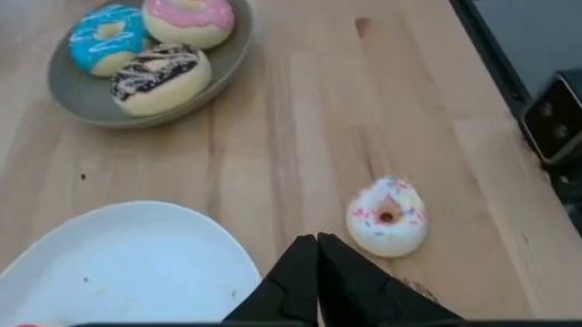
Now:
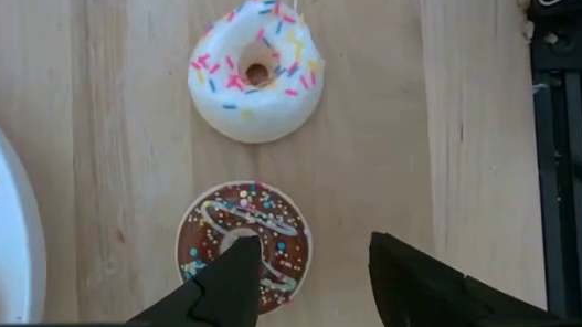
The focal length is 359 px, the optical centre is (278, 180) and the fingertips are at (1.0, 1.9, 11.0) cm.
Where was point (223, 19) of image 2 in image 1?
[363, 190]
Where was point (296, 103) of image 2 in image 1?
[417, 228]
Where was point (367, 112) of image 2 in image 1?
[459, 234]
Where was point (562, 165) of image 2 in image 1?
out of view
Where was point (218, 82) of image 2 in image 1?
[370, 221]
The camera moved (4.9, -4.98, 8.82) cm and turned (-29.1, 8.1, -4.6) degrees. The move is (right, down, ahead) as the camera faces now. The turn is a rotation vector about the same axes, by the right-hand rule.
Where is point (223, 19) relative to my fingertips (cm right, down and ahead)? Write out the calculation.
In image 1: (363, 190)
Lens distortion: small
Corrected for the turn = (363, 190) rotated by (29.1, -8.1, 4.6) degrees = (323, 1)
Disparity in x = 323 - 223 = 100 px
Pixels from centre = 323 - 278 = 45 px
Depth = (focal length × move right - pixels from centre × move ahead) / disparity = (359 × 4.9 - 45 × 8.82) / 100 = (1759.1 - 396.9) / 100 = 1362.2 / 100 = 13.6 cm
Right of the camera = (x - centre x) × depth / focal length = (223 - 278) × 13.6 / 359 = -2.1 cm
Down from the camera = (y - centre y) × depth / focal length = (19 - 180) × 13.6 / 359 = -6.1 cm
Offset = (right, down, depth) - fingertips = (-2.1, -6.1, 13.6) - (1.0, 1.9, 11.0) = (-3.1, -8.0, 2.6) cm
Between the fingers? no
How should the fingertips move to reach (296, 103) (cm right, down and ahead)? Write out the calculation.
In image 1: (417, 228)
Lens distortion: small
Corrected for the turn = (417, 228) rotated by (29.1, -8.1, 4.6) degrees = (370, 50)
Disparity in x = 370 - 296 = 74 px
Pixels from centre = 370 - 278 = 92 px
Depth = (focal length × move right - pixels from centre × move ahead) / disparity = (359 × 4.9 - 92 × 8.82) / 74 = (1759.1 - 811.44) / 74 = 947.66 / 74 = 12.8 cm
Right of the camera = (x - centre x) × depth / focal length = (296 - 278) × 12.8 / 359 = 0.6 cm
Down from the camera = (y - centre y) × depth / focal length = (103 - 180) × 12.8 / 359 = -2.7 cm
Offset = (right, down, depth) - fingertips = (0.6, -2.7, 12.8) - (1.0, 1.9, 11.0) = (-0.4, -4.6, 1.8) cm
Between the fingers? no
